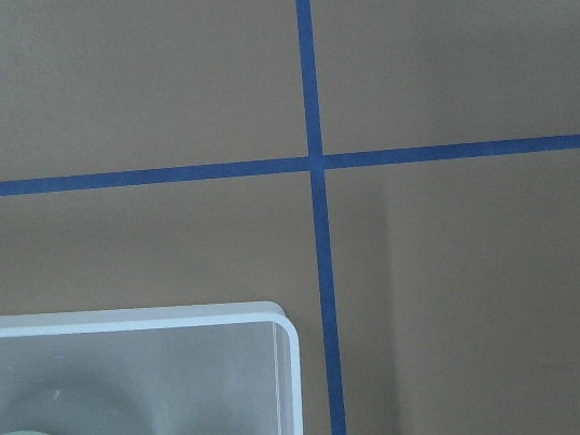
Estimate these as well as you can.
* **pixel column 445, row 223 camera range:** 34.2 cm.
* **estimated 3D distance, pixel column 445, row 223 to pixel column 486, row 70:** 11.0 cm.
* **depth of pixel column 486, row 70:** 34.4 cm.
